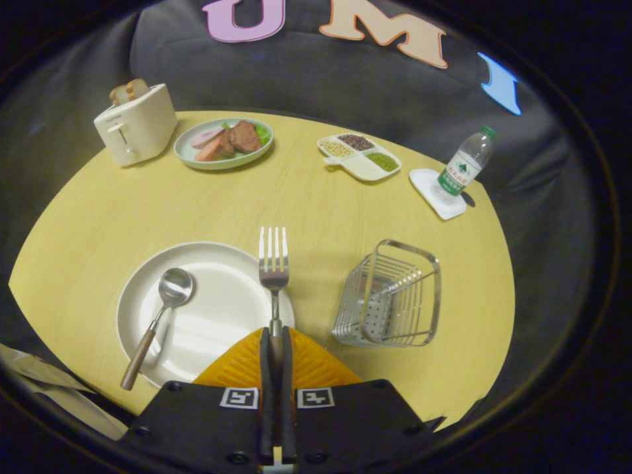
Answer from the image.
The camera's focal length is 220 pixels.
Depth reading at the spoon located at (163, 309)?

I'd estimate 188 mm.

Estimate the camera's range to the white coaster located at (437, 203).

Looks like 401 mm.

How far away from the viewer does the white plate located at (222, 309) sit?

Its depth is about 215 mm.

